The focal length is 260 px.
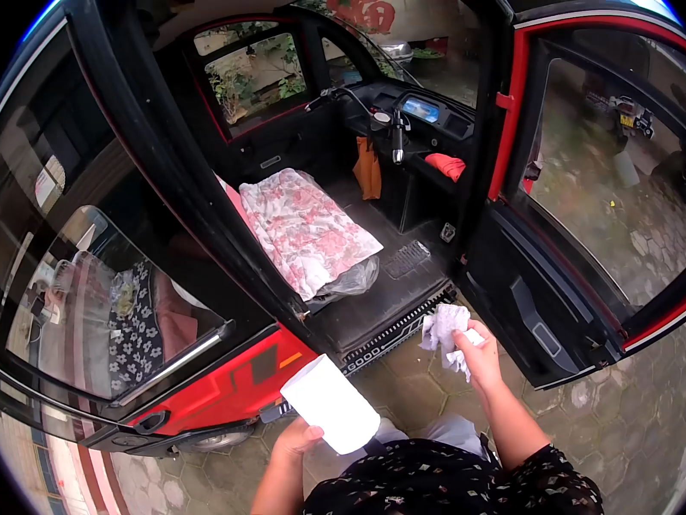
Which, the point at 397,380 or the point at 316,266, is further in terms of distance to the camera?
the point at 397,380

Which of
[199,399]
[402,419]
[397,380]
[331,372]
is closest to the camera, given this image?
[331,372]

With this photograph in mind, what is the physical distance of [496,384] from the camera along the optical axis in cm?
30.9

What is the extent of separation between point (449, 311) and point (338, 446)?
281mm

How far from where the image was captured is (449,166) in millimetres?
848

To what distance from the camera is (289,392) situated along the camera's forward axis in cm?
32.3

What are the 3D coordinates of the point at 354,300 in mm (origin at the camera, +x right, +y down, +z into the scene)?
(49, 189, 1144)

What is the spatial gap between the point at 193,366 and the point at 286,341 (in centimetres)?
23.5

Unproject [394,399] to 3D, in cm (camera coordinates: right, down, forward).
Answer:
(24.3, 69.4, 114.0)

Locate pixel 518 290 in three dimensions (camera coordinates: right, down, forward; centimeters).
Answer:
(48.6, 8.9, 61.0)

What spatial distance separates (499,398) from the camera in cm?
29.5

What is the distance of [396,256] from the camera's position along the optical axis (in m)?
1.229

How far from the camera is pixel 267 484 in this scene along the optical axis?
28.2 cm

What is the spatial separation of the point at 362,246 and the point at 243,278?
0.538m

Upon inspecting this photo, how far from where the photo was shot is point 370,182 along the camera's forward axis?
1.178 meters

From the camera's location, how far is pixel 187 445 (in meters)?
0.809

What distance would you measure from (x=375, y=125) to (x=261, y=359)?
0.921 metres

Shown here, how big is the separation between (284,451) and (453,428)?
16.67 inches

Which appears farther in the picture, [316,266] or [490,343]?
[316,266]

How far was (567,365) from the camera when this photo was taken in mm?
492

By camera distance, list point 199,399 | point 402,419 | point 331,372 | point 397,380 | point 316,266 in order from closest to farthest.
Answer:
point 331,372, point 199,399, point 316,266, point 402,419, point 397,380

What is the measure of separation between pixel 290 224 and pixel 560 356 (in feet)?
3.488

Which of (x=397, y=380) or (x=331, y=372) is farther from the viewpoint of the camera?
(x=397, y=380)
